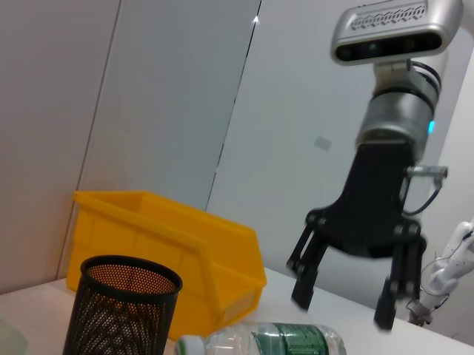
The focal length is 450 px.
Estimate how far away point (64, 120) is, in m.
0.51
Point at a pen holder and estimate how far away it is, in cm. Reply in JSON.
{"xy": [123, 302], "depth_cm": 32.9}
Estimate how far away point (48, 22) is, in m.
0.45
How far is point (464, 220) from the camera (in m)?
2.27
